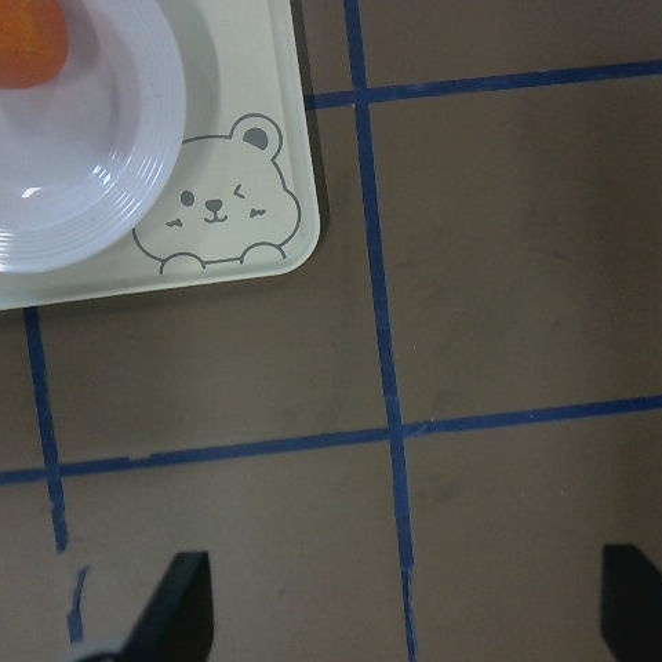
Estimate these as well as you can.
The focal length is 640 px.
Measured along the approach axis, the fingertips are short of the orange at pixel <10, 44> by 9.0in.
For the fingers to point right at the orange at pixel <10, 44>, the wrist-cam view says move up.
The left/right displacement of the orange at pixel <10, 44> relative to the tool tip is 8.3in left.
